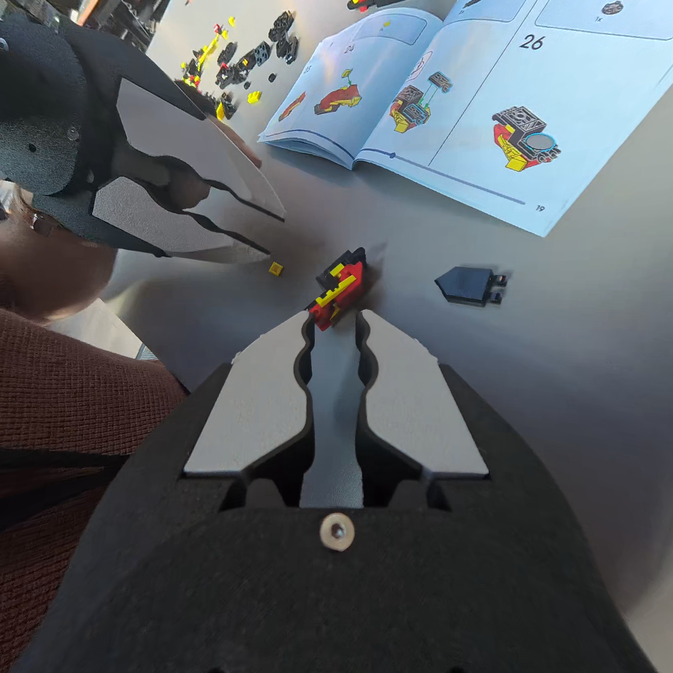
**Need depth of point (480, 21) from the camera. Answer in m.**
roughly 0.144 metres

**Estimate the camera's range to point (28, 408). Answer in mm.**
roughly 146 millimetres

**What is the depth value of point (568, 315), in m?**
roughly 0.109 metres

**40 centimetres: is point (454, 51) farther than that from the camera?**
no

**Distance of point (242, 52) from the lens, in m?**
roughly 0.352 metres

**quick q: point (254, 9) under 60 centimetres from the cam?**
yes

